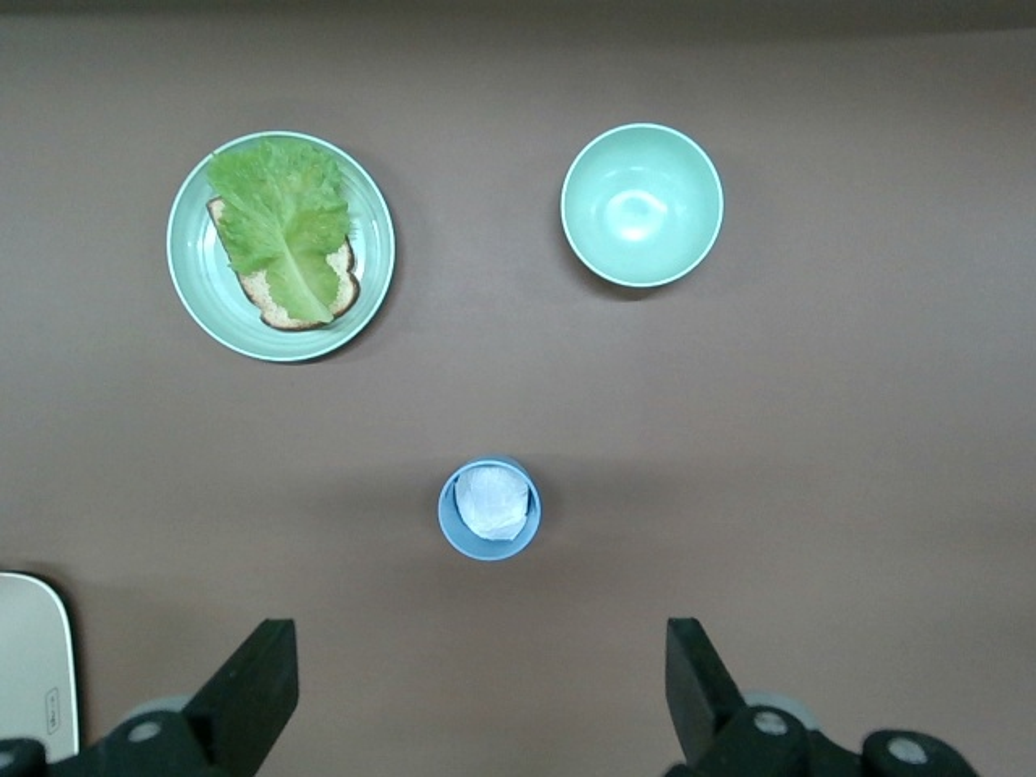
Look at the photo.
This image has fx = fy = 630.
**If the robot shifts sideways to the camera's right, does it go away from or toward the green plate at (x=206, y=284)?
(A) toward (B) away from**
B

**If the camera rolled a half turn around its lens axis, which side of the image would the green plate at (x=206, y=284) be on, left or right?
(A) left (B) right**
B

